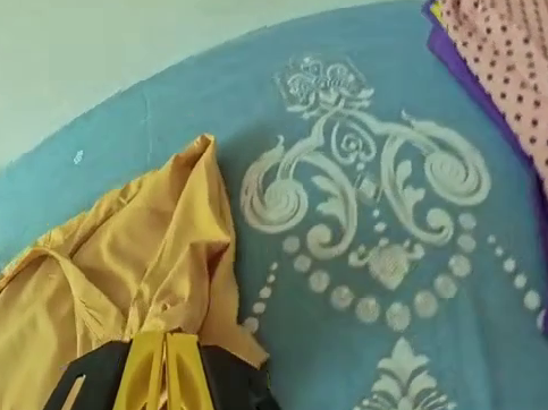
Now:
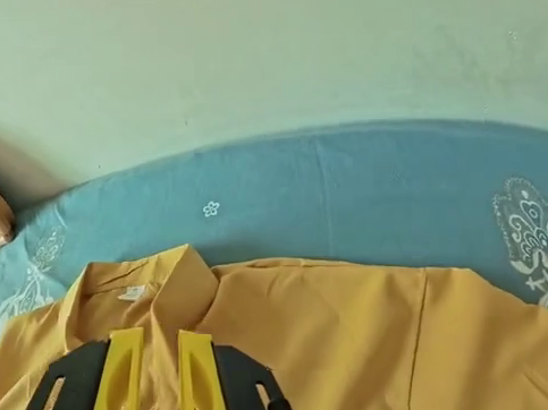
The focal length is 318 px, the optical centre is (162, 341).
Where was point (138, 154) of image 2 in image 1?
[32, 137]
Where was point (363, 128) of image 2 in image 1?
[182, 65]
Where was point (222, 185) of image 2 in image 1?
[86, 139]
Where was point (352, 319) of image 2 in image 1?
[157, 186]
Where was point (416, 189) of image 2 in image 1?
[214, 91]
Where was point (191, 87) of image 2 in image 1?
[53, 75]
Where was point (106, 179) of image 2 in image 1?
[12, 164]
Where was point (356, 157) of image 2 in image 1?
[173, 87]
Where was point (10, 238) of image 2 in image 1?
out of view
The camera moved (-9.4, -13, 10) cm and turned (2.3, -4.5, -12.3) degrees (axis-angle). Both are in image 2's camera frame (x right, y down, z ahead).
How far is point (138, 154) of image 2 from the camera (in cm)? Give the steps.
Same point in image 1: (32, 137)
Lens distortion: too large to triangulate
Depth by eye ~ 49.3 cm
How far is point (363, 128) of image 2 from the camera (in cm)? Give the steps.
Same point in image 1: (182, 65)
Lens distortion: too large to triangulate
Depth by eye ~ 28.6 cm
